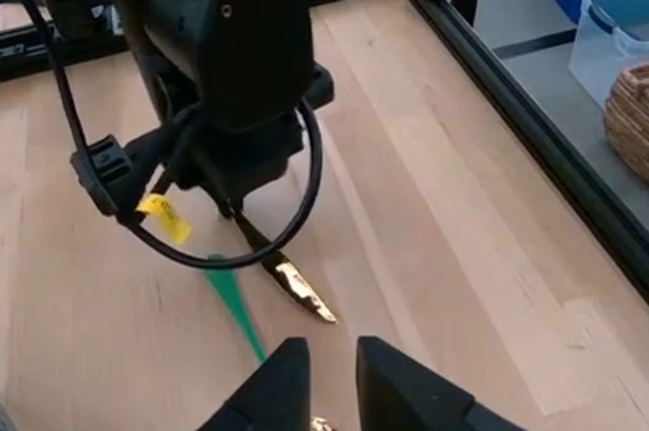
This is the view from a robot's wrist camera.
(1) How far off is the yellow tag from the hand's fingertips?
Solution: 9.4 inches
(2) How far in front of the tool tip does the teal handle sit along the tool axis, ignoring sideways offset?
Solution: 10.3 inches
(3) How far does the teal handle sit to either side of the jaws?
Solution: left 2.1 inches
